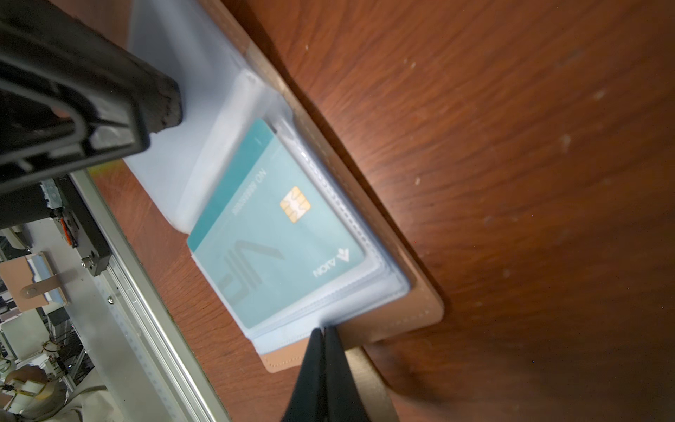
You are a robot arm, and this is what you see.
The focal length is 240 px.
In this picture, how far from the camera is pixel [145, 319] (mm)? 236 mm.
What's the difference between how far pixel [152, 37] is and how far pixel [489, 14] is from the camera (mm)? 40 mm.
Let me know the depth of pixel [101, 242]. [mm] 230 mm.
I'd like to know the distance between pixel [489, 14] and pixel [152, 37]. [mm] 111 mm.
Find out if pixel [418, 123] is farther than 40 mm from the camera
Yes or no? Yes.
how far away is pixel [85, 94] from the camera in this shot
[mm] 61 mm.
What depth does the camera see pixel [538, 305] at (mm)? 62 mm.
